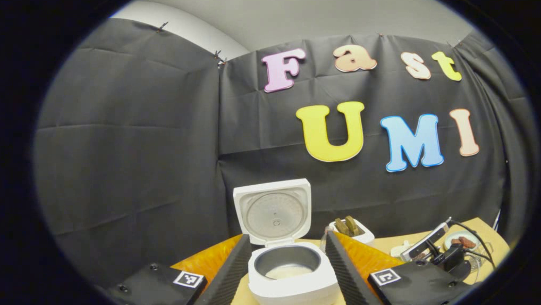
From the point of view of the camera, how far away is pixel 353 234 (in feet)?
1.699

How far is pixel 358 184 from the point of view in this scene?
0.763 m

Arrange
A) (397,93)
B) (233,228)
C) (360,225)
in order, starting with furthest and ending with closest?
(233,228) > (397,93) > (360,225)

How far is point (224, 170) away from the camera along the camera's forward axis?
1.059 meters

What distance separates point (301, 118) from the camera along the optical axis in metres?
0.882

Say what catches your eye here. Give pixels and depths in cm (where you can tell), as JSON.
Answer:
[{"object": "white rice cooker", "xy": [294, 291]}, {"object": "pot", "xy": [288, 265], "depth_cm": 54.4}]

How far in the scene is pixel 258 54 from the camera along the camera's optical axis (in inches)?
40.61

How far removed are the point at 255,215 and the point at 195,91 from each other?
34.95 inches

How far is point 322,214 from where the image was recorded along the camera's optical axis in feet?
2.719

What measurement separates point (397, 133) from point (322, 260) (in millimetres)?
744

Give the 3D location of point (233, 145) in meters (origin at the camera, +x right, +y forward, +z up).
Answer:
(-0.236, 1.047, 0.054)

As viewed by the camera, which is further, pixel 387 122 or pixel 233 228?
pixel 233 228

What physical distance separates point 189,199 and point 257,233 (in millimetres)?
460

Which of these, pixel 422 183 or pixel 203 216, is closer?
pixel 422 183

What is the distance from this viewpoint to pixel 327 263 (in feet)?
1.259

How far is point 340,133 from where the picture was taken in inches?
32.14

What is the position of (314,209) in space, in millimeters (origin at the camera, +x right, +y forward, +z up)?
(233, 846, -352)

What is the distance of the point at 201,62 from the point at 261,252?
1.297m
